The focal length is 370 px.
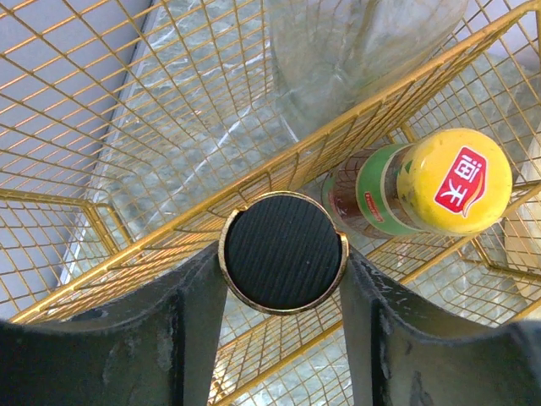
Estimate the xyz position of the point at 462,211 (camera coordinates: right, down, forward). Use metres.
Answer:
(0.057, 0.002, 0.104)

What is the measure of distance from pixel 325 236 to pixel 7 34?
0.231 metres

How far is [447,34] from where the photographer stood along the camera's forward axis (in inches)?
4.65

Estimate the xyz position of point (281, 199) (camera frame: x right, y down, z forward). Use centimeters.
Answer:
(0.4, -0.1, 12.7)

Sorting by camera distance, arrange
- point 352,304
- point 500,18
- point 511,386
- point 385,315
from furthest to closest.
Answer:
point 500,18, point 352,304, point 385,315, point 511,386

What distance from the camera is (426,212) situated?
0.351 ft

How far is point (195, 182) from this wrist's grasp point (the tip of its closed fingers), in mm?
199

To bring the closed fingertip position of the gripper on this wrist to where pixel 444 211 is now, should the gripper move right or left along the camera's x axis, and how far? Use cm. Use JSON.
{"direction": "right", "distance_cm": 4.6}

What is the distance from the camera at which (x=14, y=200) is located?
21.3cm

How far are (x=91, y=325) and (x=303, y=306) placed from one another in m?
0.070

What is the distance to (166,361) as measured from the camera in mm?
77

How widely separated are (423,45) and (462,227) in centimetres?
6.1

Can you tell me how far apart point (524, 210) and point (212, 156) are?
0.805 ft

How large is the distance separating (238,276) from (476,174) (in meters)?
0.081

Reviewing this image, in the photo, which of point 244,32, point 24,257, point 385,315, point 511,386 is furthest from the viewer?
point 244,32

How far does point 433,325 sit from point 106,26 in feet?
1.180

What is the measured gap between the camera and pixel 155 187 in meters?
0.332

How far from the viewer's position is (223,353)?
304 millimetres

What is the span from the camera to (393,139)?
321 mm

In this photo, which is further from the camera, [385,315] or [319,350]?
[319,350]

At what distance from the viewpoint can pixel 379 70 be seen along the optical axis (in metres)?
0.121

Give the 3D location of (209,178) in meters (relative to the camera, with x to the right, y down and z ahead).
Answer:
(-0.054, -0.021, 0.331)

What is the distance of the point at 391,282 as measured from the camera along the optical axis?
3.95 inches

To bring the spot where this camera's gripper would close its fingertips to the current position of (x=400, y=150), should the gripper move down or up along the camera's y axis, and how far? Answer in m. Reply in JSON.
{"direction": "up", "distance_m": 0.038}

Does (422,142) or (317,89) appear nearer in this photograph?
(422,142)

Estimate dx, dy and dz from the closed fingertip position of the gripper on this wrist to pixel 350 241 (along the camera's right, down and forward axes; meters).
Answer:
(0.067, 0.016, 0.177)

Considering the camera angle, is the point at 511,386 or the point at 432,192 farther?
the point at 432,192
